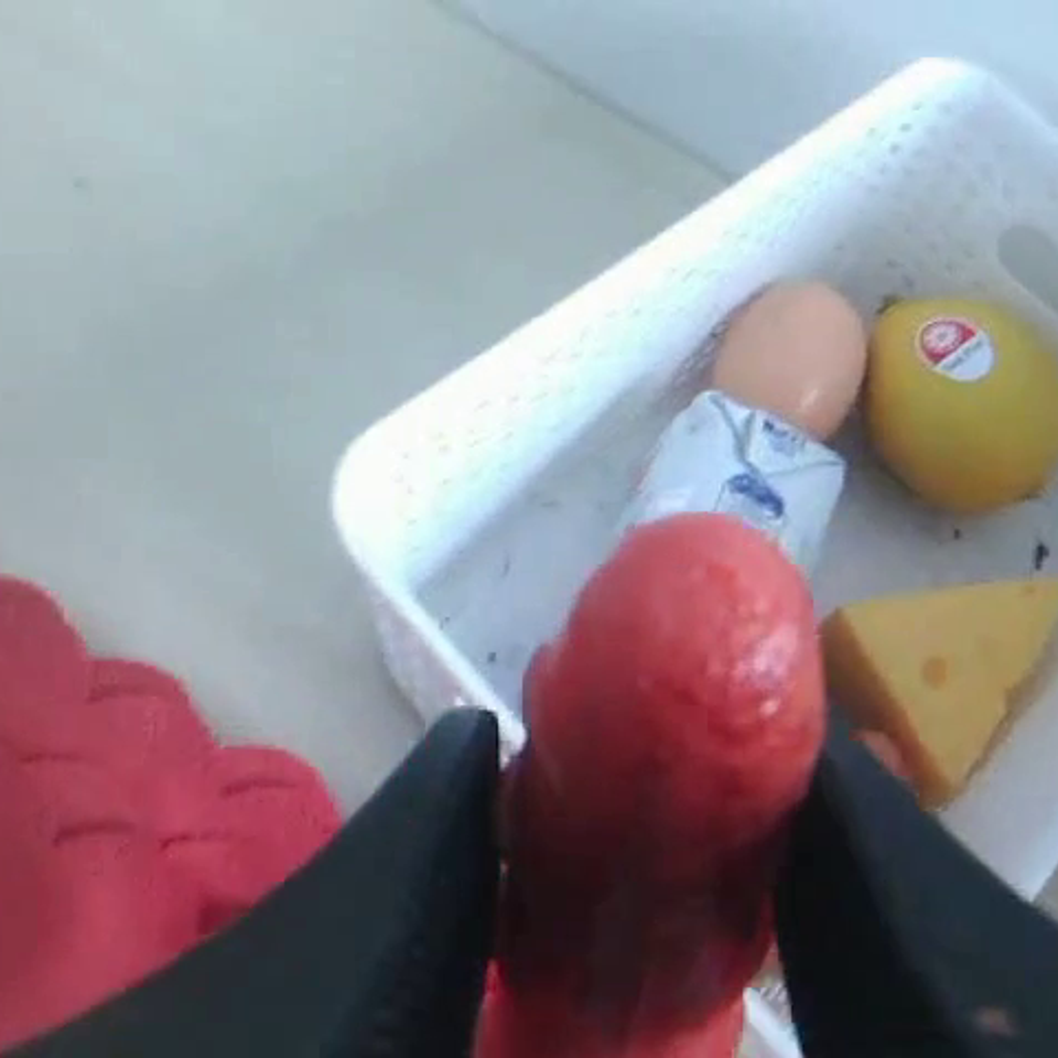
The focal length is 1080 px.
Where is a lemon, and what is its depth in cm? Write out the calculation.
Location: (966, 404)
Opposite edges: (969, 300), (969, 512)
Apparent size = 512 - 300 = 212 px
True size ≈ 6.0 cm
Depth = focal length · true size / apparent size = 1080 · 6.0 / 212 = 30.6 cm
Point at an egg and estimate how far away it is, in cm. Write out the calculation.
Location: (794, 353)
Opposite edges: (733, 318), (862, 381)
Apparent size = √((862 - 733)² + (381 - 318)²) = 144 px
True size ≈ 4.0 cm
Depth = focal length · true size / apparent size = 1080 · 4.0 / 144 = 30.0 cm
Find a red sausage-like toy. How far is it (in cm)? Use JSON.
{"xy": [671, 686], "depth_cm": 8.3}
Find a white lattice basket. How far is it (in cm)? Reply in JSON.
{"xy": [483, 422], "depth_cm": 23.6}
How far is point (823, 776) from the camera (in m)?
0.09
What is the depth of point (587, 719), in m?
0.09
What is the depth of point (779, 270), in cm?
31.6
